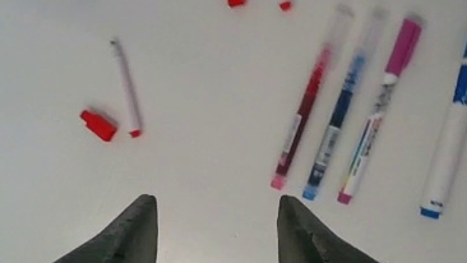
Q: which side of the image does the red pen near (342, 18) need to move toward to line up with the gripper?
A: left
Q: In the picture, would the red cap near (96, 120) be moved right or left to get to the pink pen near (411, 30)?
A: right
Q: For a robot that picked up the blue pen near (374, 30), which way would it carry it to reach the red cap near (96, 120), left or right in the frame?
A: left
